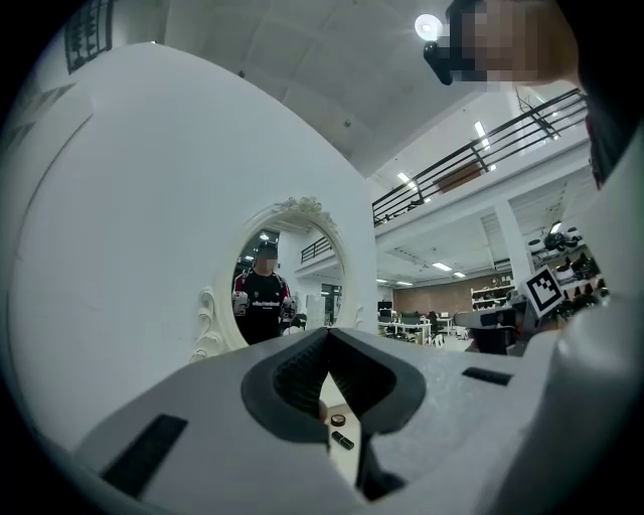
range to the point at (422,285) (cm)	576.9
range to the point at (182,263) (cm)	34.8
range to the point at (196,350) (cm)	31.3
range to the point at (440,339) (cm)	364.3
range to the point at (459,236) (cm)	261.7
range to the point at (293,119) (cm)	78.7
